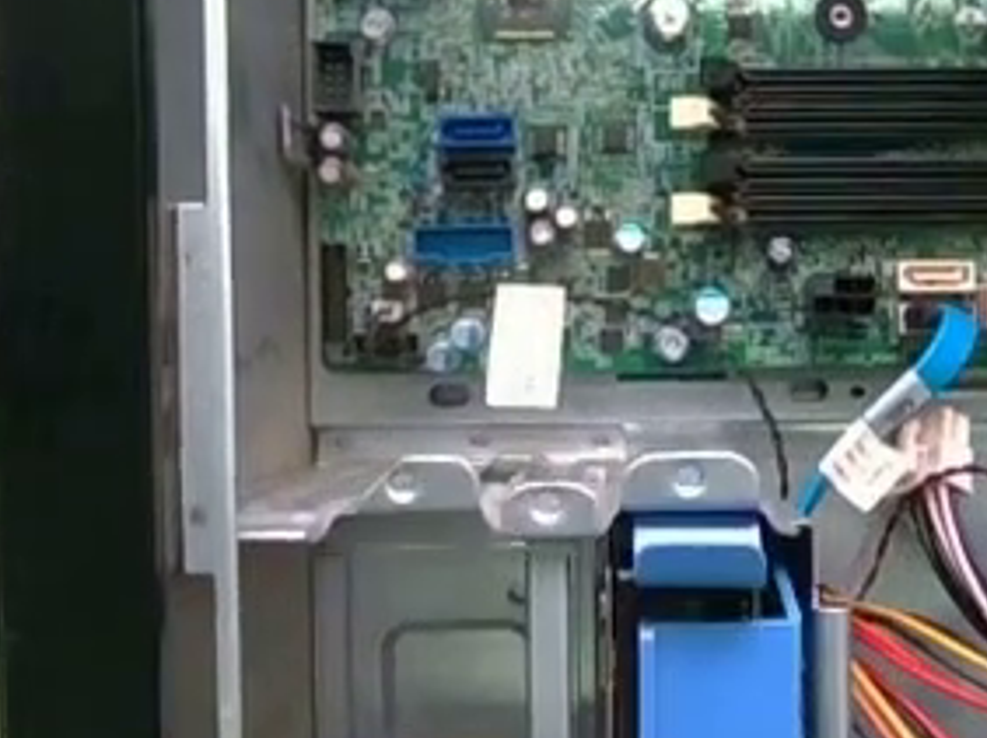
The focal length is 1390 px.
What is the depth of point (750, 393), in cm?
32.1
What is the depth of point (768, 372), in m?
0.32
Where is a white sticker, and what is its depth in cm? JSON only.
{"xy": [526, 313], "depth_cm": 25.9}
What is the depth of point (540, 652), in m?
0.18
